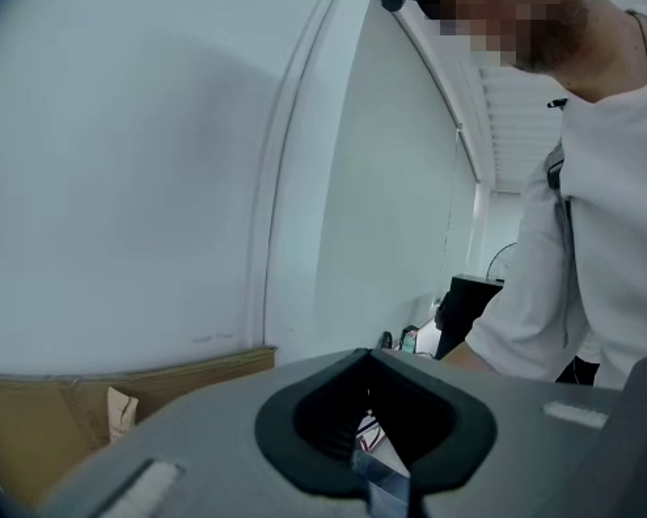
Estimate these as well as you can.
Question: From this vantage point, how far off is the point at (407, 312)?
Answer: Roughly 130.8 cm from the viewpoint.

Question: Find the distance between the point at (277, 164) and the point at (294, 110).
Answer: Close to 10.7 cm.

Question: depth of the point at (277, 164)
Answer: 31.5 cm from the camera.

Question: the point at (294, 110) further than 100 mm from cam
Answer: Yes.

